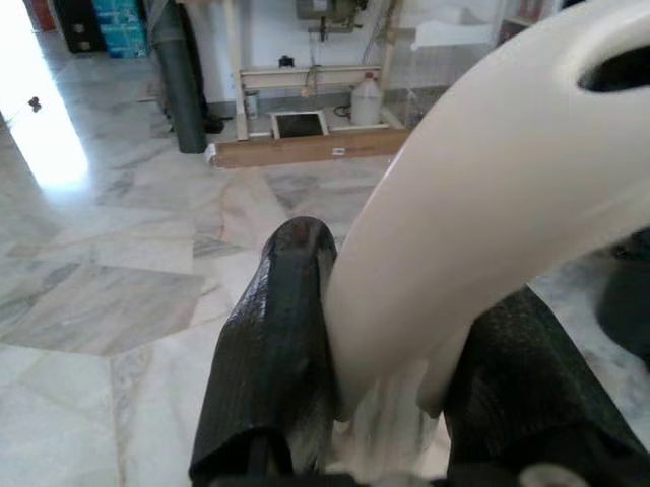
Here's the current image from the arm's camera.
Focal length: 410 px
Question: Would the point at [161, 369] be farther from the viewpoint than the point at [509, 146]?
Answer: Yes

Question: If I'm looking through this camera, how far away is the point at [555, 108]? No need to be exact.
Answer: 68mm

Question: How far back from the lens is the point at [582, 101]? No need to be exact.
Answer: 65mm

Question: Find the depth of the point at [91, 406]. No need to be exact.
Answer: 868mm

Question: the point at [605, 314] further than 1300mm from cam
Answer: No

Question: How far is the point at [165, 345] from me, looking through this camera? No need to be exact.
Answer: 990mm

